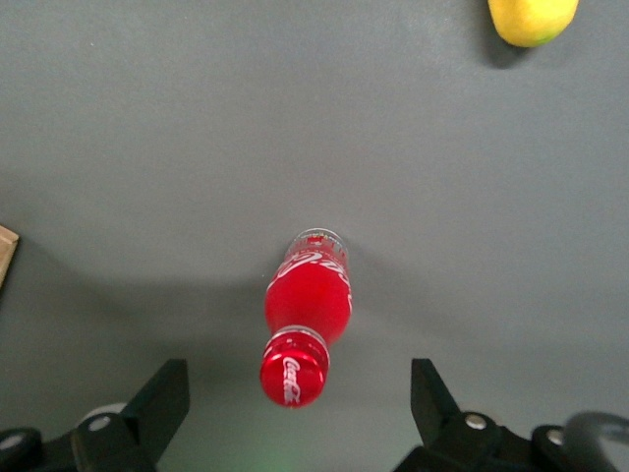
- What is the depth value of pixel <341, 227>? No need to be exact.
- Roughly 33 cm.
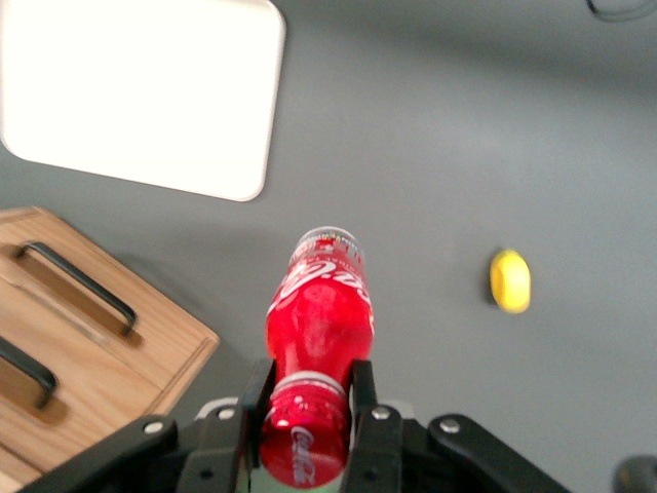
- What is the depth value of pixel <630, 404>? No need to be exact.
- Roughly 65 cm.
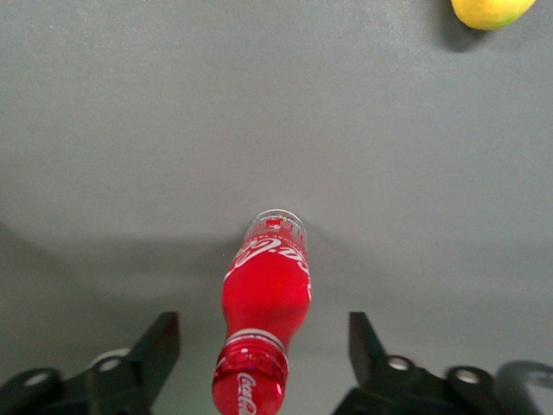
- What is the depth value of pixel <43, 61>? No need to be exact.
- Roughly 27 cm.
